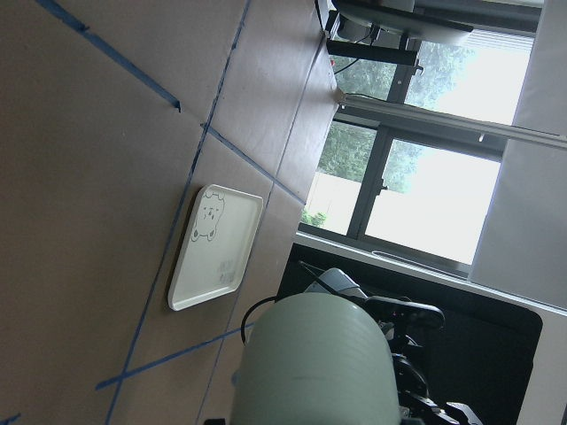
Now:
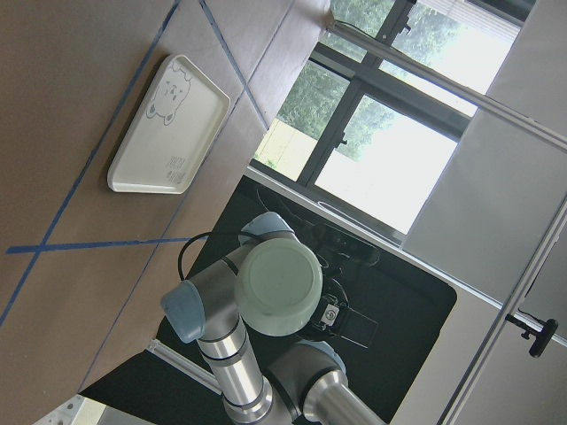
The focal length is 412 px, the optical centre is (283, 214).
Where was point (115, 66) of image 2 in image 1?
[158, 215]
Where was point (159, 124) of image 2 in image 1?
[204, 242]
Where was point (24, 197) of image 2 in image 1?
[104, 343]
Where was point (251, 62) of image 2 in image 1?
[274, 160]
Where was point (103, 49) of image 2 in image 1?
[146, 208]
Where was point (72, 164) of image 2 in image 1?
[137, 302]
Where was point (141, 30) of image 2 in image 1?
[174, 180]
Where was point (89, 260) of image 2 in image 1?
[166, 373]
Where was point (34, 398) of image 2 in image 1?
out of view
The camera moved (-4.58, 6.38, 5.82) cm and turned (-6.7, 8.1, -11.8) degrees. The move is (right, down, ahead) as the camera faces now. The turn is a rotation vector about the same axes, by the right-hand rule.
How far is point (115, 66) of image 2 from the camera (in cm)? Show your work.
In image 1: (158, 215)
Lens distortion: small
Without the rotation = (158, 215) rotated by (6.7, -8.1, 11.8) degrees = (97, 132)
Disparity in y = 132 − 66 = 66 px
Pixels from centre = 132 − 214 = -82 px
Depth = (focal length × move down − pixels from centre × move ahead) ÷ disparity = (412 × 6.38 − (-82) × 5.82) ÷ 66 = (2628.56 − (-477.24)) ÷ 66 = 3105.8 ÷ 66 = 47.1 cm
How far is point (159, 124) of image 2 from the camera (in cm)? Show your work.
In image 1: (204, 242)
Lens distortion: small
Without the rotation = (204, 242) rotated by (6.7, -8.1, 11.8) degrees = (142, 171)
Disparity in y = 171 − 124 = 47 px
Pixels from centre = 171 − 214 = -43 px
Depth = (focal length × move down − pixels from centre × move ahead) ÷ disparity = (412 × 6.38 − (-43) × 5.82) ÷ 47 = (2628.56 − (-250.26)) ÷ 47 = 2878.82 ÷ 47 = 61.3 cm
